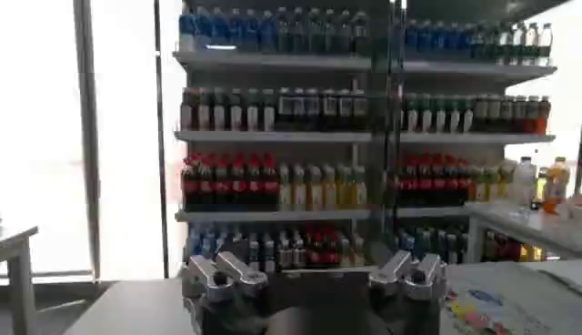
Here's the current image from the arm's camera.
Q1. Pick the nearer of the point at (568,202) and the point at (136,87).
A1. point at (568,202)

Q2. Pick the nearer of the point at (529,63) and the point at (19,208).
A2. point at (529,63)

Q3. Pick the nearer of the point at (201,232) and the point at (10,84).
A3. point at (201,232)

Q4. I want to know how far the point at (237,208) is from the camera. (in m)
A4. 1.36

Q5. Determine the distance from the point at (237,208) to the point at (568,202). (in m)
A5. 1.20

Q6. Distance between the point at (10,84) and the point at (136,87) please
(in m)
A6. 0.73

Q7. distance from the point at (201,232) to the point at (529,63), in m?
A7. 1.90

